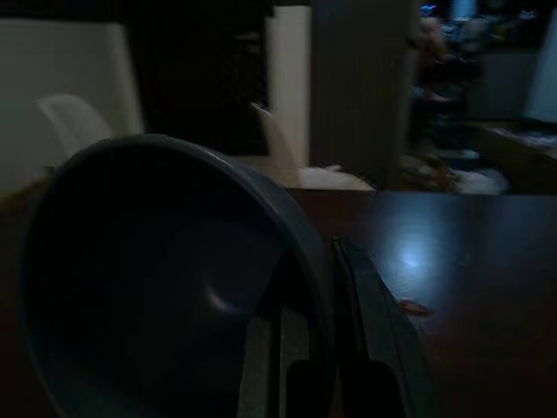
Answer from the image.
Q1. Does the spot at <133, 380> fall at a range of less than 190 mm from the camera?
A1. yes

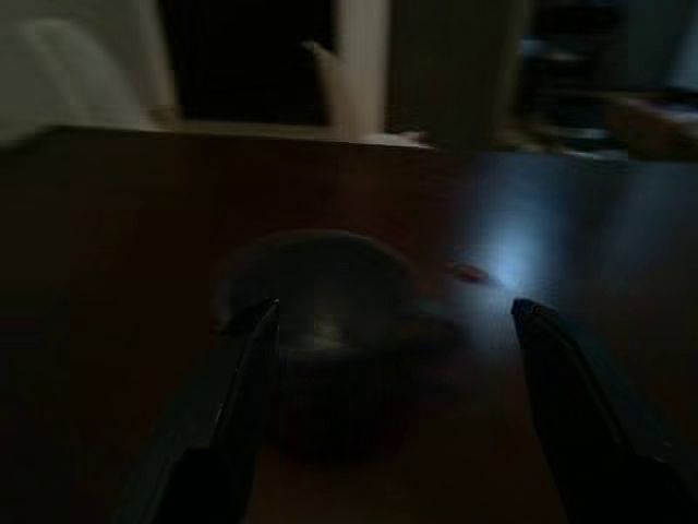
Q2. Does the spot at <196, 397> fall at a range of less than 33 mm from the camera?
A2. no

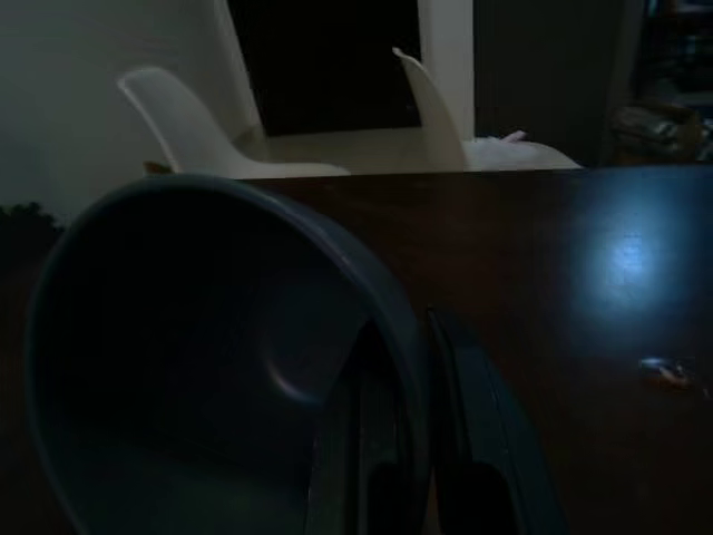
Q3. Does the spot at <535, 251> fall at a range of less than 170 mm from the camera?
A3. no

